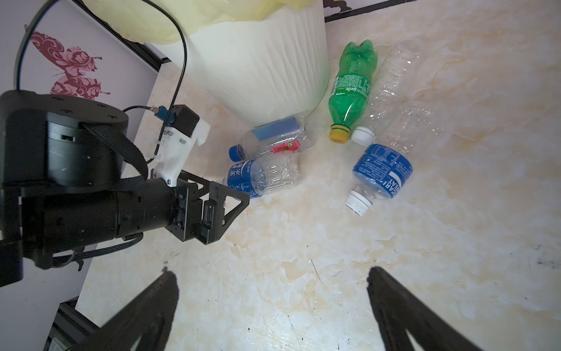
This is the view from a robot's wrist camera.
Question: Looking at this wrist-camera photo, should the end effector go up or down to be pointed right at the green bottle at pixel <359, 57>? Reply in plain English.
Answer: Up.

Question: Sideways distance, fingertips to the green bottle at pixel <359, 57>, in cm? Reply in plain English.
Answer: From here, 14.6 cm right.

Question: Sideways distance, fingertips to the blue-labelled bottle at pixel <382, 171>, in cm? Reply in plain English.
Answer: Best guess: 14.5 cm right.

Question: How far in front of the tool tip does the blue-labelled bottle at pixel <382, 171> sit along the gripper's axis, ignoring sideways offset, in cm? Reply in plain English.
Answer: Around 15.9 cm forward.

Question: Estimate the camera's range to the green bottle at pixel <359, 57>. Answer in cm. Reply in plain English.
Answer: Approximately 32.0 cm.

